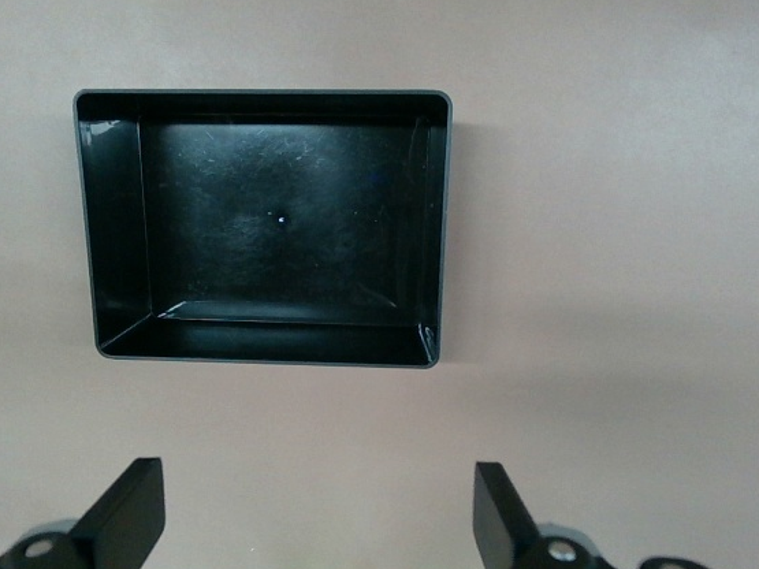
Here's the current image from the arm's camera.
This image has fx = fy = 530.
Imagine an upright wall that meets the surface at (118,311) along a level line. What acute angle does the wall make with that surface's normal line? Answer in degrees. 85 deg
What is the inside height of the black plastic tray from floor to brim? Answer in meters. 0.091 meters
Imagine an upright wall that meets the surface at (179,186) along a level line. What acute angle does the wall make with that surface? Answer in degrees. 89 deg
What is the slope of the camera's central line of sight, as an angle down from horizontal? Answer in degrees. 78 deg
